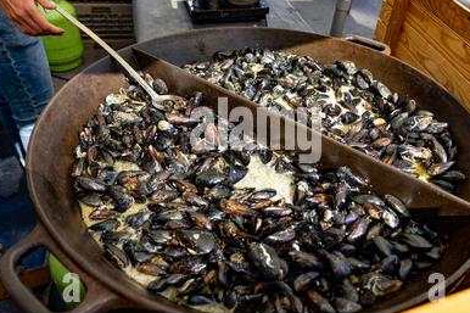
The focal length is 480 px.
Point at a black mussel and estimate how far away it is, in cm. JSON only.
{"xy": [379, 283], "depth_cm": 78.7}
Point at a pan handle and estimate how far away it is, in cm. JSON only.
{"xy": [31, 301], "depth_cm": 68.2}
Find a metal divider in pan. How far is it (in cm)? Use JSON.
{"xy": [330, 147], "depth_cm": 102.2}
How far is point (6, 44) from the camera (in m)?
1.308
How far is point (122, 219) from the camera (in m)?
0.913
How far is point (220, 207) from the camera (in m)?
0.922
